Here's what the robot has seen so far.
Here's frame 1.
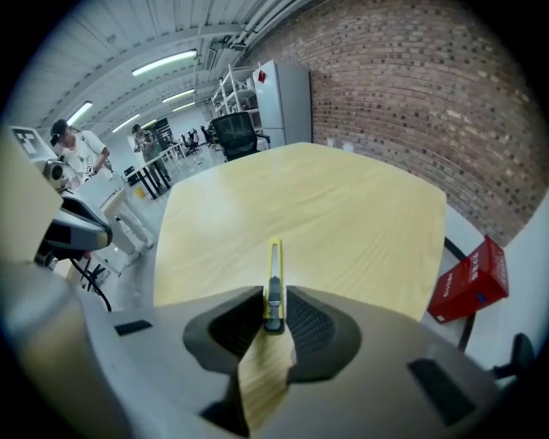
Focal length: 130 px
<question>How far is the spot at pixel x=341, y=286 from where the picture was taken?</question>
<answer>0.105 m</answer>
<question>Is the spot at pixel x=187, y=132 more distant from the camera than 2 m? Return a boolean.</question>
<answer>true</answer>
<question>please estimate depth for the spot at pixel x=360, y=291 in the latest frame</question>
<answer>0.099 m</answer>
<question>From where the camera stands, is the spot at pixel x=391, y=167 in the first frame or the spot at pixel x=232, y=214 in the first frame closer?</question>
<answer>the spot at pixel x=232, y=214 in the first frame</answer>
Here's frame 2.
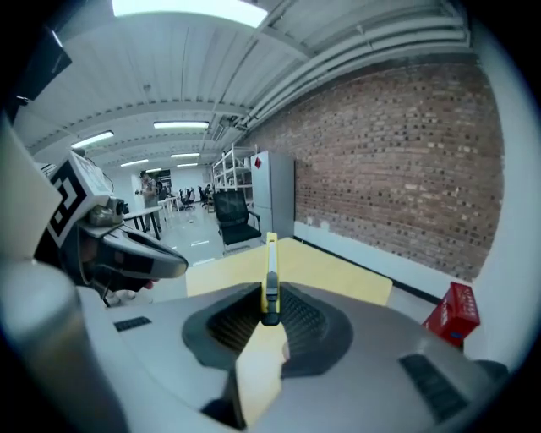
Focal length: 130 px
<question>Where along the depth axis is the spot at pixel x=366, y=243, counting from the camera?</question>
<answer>1.302 m</answer>
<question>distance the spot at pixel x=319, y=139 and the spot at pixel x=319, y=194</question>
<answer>0.780 m</answer>
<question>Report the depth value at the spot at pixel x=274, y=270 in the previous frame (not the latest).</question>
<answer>0.124 m</answer>
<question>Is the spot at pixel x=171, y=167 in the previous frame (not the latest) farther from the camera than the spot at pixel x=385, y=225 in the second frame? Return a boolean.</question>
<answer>true</answer>
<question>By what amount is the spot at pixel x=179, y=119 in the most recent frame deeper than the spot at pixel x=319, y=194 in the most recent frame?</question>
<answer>0.403 m</answer>
